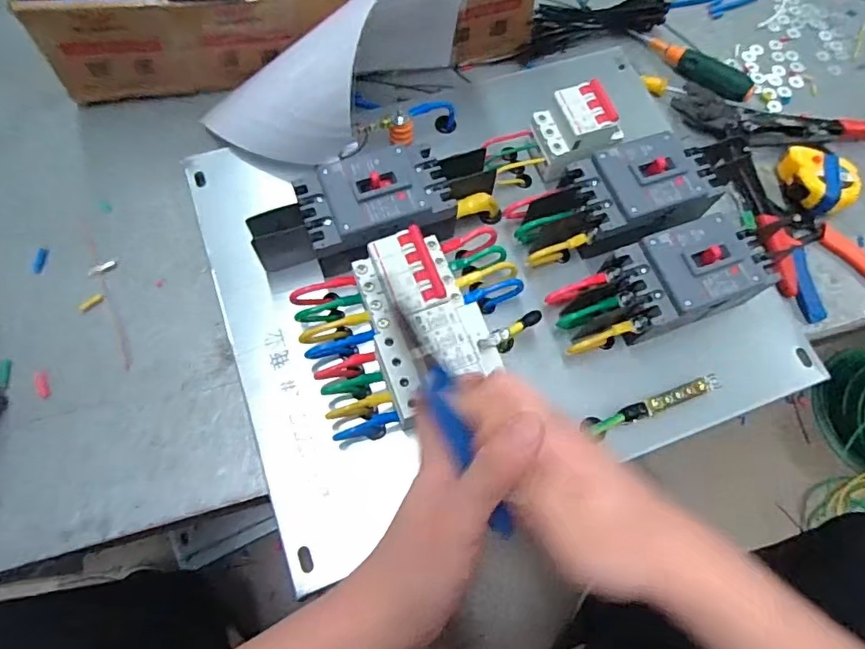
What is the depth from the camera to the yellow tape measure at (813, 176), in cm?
58.2
